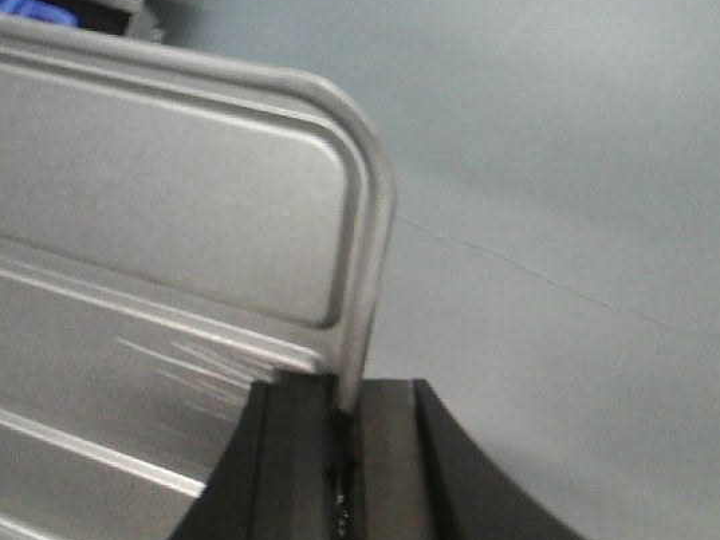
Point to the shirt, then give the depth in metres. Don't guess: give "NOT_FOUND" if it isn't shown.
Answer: NOT_FOUND
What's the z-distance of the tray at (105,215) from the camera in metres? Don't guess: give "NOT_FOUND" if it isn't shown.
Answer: 0.118 metres
